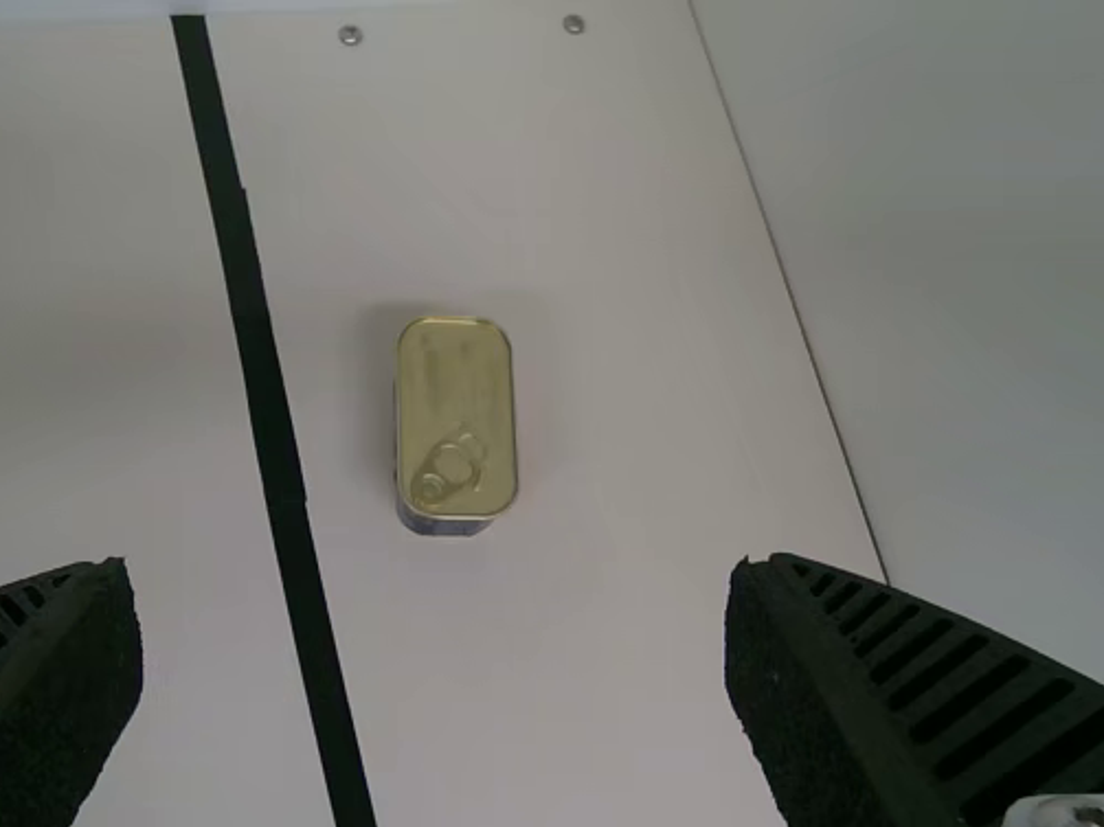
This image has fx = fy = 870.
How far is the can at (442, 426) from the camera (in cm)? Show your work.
Real size ~ 5.6 cm
Edge pixels: (396, 426), (514, 426)
Size in the image = 514 - 396 = 118 px
Depth = focal length * real size / size in the image = 870 * 5.6 / 118 = 41.3 cm
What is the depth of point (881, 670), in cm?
8.9
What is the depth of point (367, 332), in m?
0.457
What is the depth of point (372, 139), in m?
0.487
